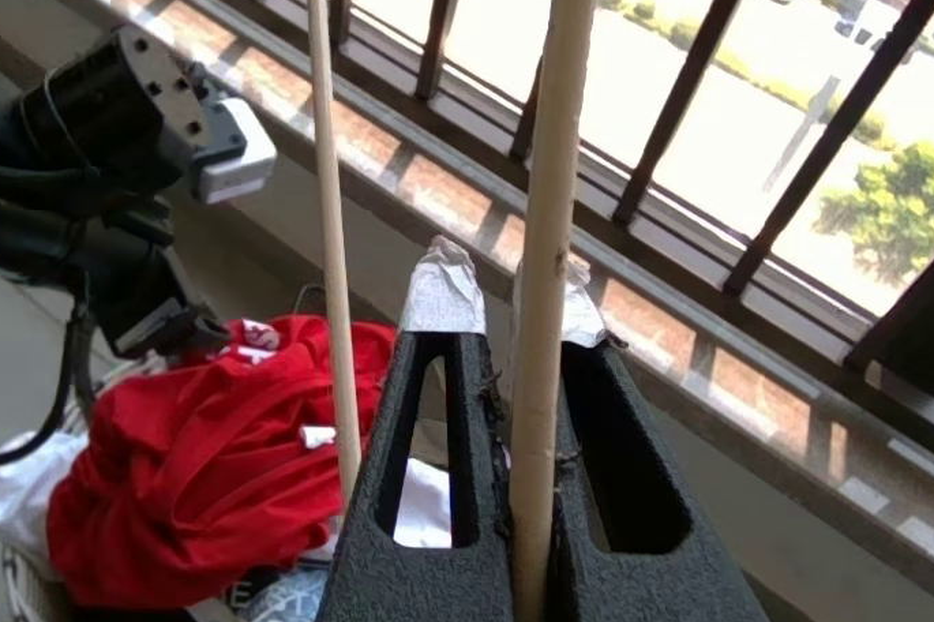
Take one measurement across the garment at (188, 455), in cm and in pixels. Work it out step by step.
Actual size ≈ 14.9 cm
Endpoints: (181, 367), (202, 600)
Size in pixels = sqrt((202 - 181)^2 + (600 - 367)^2) = 234 px
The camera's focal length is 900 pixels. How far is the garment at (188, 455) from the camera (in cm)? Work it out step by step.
Distance from the camera = focal length * actual size / size in pixels = 900 * 14.9 / 234 = 57.3 cm
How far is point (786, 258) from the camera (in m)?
0.859
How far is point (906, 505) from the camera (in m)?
0.778
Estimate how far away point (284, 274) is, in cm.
116.3
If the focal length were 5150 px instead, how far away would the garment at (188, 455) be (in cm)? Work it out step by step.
Distance from the camera = focal length * actual size / size in pixels = 5150 * 14.9 / 234 = 327.9 cm
